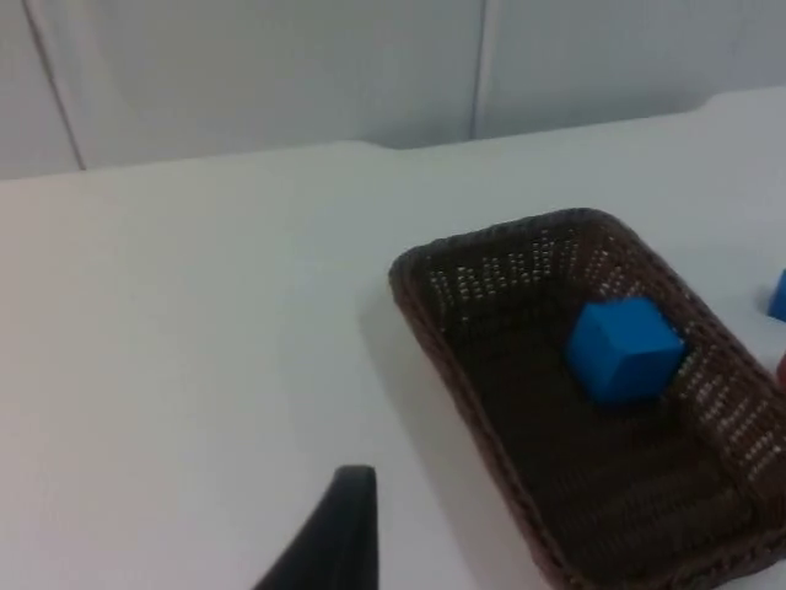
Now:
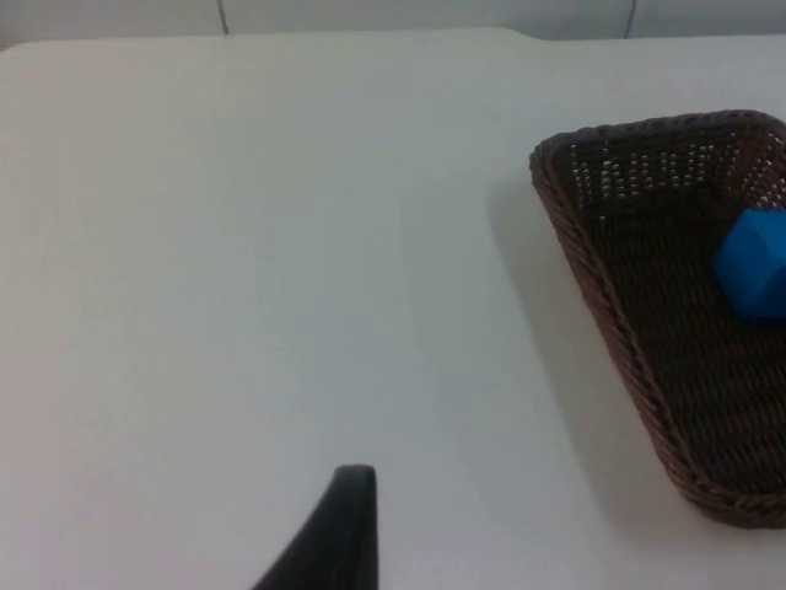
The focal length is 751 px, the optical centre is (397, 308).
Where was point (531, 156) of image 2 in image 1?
[390, 273]
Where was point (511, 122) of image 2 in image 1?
[373, 232]
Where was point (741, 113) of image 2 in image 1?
[575, 211]
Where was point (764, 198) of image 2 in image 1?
[605, 285]
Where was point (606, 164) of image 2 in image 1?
[460, 270]
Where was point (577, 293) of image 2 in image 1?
[449, 395]
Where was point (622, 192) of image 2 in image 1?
[479, 293]
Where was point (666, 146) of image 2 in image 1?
[512, 248]
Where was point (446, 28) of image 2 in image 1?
[303, 145]
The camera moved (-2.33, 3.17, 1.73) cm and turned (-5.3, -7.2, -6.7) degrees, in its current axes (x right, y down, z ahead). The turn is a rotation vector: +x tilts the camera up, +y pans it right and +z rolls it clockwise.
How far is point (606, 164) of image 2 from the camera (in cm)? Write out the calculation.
Same point in image 1: (460, 270)
Lens distortion: small
Corrected for the turn = (460, 270) rotated by (5.3, 7.2, 6.7) degrees = (566, 212)
Parallax in y = 212 - 164 = 48 px
Pixels from centre = 212 - 308 = -96 px
Depth = (focal length · move down - pixels from centre · move ahead) / parallax = (751 · 3.17 - (-96) · 1.73) / 48 = (2380.67 - (-166.08)) / 48 = 2546.75 / 48 = 53.1 cm
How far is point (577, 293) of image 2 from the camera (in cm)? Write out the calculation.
Same point in image 1: (449, 395)
Lens distortion: small
Corrected for the turn = (449, 395) rotated by (5.3, 7.2, 6.7) degrees = (538, 337)
Parallax in y = 337 - 293 = 44 px
Pixels from centre = 337 - 308 = 29 px
Depth = (focal length · move down - pixels from centre · move ahead) / parallax = (751 · 3.17 - 29 · 1.73) / 44 = (2380.67 - 50.17) / 44 = 2330.5 / 44 = 53.0 cm
